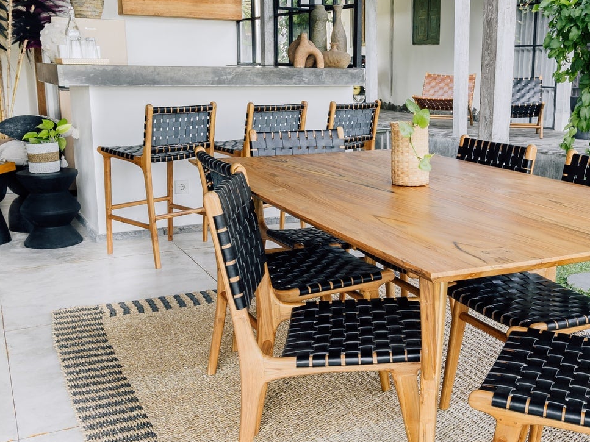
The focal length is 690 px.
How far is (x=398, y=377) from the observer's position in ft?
5.46

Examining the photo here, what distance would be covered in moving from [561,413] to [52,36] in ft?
17.5

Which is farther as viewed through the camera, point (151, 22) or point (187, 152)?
point (151, 22)

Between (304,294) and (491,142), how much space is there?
1.19 metres

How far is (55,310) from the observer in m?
3.29

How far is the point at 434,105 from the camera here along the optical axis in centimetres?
725

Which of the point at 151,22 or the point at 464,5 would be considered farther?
the point at 151,22

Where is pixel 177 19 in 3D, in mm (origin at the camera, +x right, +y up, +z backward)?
(-1140, 2013, -7092)

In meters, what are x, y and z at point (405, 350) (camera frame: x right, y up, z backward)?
(0.27, -0.31, -1.62)

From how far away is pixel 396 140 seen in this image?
2249 mm

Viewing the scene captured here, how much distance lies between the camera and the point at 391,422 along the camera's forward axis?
217cm

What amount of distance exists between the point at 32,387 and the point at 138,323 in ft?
2.01

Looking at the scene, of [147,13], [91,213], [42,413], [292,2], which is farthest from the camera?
[147,13]

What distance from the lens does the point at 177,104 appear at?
177 inches

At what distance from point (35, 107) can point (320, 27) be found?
4808 mm

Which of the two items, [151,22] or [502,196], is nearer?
[502,196]

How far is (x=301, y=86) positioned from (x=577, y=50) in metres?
1.84

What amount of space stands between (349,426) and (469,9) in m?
4.95

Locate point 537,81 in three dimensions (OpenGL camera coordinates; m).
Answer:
(2.45, 1.41, -6.66)

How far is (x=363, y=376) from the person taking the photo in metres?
2.50

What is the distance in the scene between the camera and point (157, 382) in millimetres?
2536

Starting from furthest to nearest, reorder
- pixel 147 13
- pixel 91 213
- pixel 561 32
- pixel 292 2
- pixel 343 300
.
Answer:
pixel 147 13 > pixel 292 2 > pixel 91 213 > pixel 561 32 > pixel 343 300

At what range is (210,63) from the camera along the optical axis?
24.0 feet
